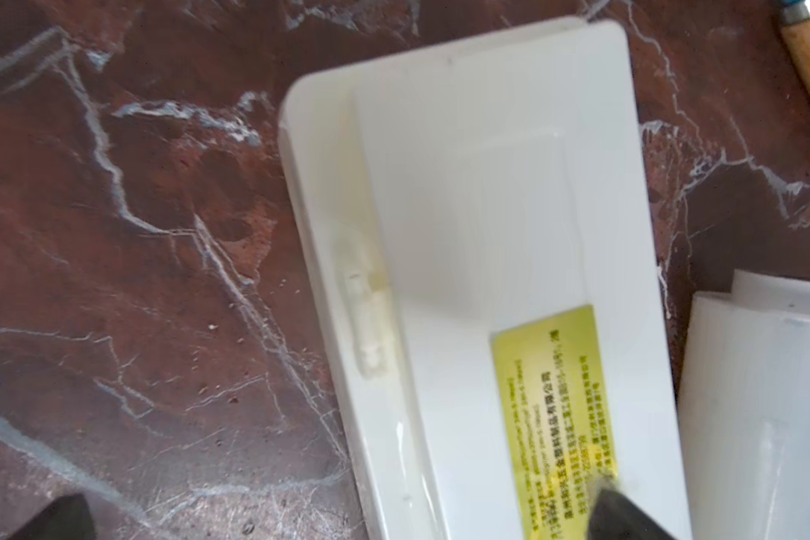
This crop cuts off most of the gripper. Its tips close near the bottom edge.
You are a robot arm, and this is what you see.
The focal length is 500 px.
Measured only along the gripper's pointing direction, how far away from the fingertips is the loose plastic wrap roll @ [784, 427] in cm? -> 8.0 centimeters
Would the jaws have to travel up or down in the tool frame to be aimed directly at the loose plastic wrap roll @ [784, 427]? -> Down
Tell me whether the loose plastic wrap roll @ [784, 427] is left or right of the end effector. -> Right
